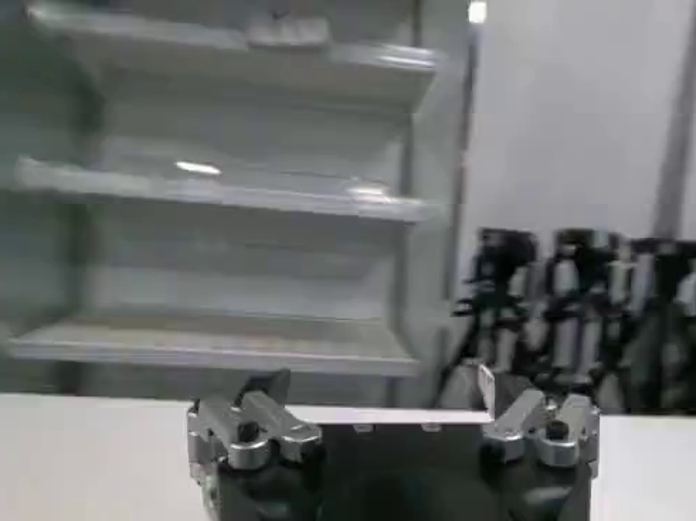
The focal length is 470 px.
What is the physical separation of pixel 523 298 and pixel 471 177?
25.91 inches

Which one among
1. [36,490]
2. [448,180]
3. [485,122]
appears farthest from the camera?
[485,122]

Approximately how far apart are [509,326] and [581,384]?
354mm

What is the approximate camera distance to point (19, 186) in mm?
1043

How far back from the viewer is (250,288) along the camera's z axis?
4.672 ft

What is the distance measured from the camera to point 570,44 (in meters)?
1.699

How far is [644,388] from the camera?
1.396 meters

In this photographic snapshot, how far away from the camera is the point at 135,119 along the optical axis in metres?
1.385

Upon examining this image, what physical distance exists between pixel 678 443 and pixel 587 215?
1.317m

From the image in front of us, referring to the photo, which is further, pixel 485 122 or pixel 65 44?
pixel 485 122

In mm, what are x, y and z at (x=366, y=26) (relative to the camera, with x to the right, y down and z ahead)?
(58, -730, 1459)

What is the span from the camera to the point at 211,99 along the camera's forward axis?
141.2 centimetres

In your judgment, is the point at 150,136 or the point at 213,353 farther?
the point at 150,136

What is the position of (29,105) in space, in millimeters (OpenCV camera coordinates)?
(-736, -358, 1095)

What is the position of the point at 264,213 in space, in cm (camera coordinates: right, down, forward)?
(-25.0, -14.2, 141.5)

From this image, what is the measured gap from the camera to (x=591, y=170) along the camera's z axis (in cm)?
174.6

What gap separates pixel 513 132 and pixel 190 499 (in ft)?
5.342

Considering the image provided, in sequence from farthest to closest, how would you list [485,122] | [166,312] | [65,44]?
[485,122], [166,312], [65,44]

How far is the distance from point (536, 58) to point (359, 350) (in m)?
1.280

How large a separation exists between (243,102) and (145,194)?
557 mm

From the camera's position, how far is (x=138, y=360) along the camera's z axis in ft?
3.348

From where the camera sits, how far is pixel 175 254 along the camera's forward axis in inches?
54.74

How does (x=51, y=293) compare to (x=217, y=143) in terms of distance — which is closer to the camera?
(x=51, y=293)
